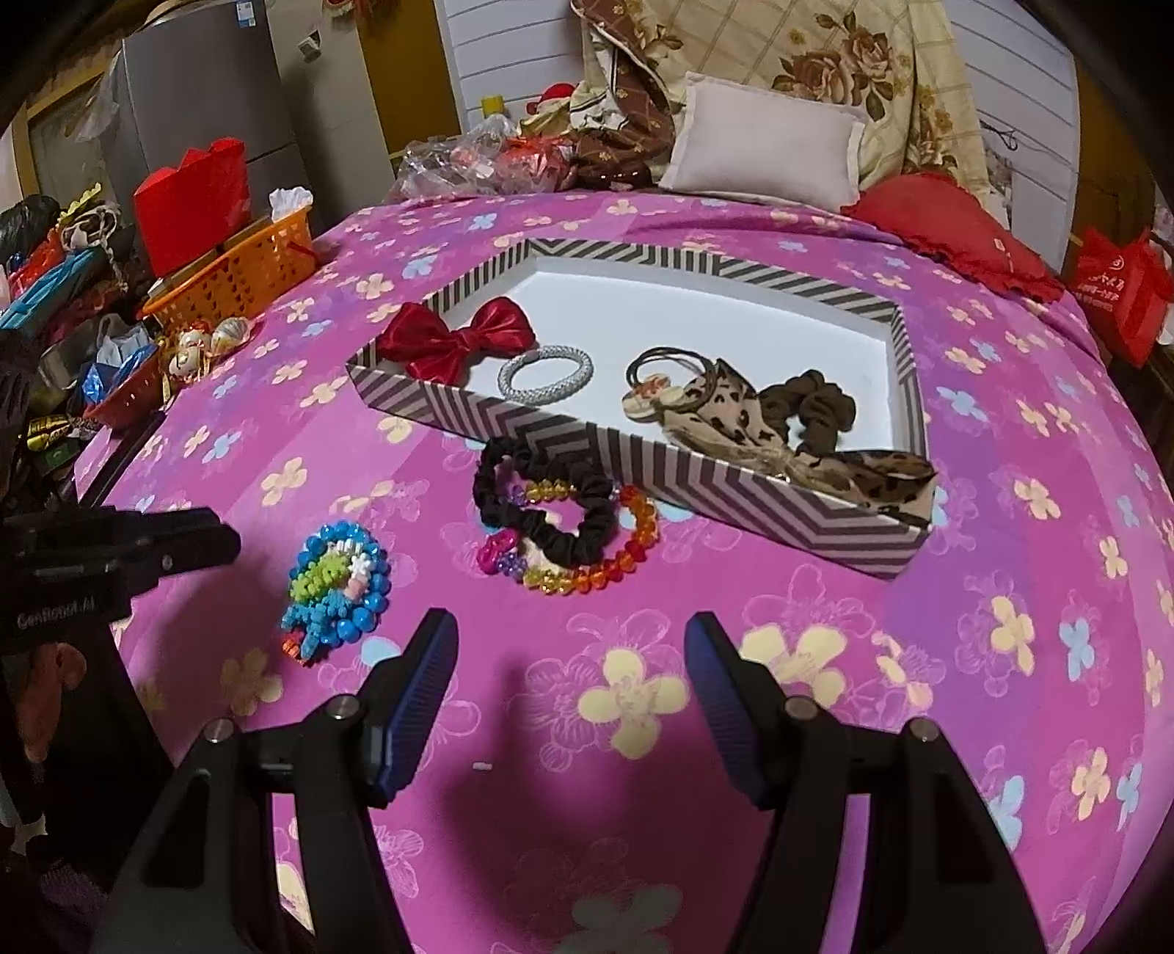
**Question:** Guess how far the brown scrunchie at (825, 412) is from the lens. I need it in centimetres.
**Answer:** 18.6 cm

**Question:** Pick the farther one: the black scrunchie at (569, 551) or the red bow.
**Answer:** the red bow

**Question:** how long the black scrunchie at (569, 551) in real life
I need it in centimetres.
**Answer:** 6.6 cm

